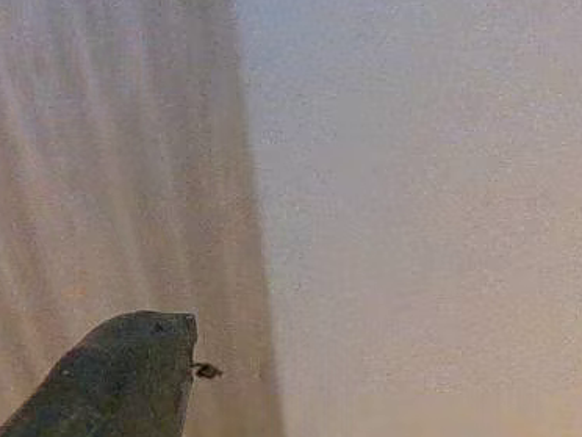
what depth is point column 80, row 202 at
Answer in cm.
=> About 57.4 cm
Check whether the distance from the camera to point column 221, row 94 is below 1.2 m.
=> Yes
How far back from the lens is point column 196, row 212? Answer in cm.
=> About 56.7 cm
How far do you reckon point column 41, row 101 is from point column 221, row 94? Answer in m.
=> About 0.144 m
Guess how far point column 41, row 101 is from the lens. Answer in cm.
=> About 53.3 cm
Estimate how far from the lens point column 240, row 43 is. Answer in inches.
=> About 13.2 in
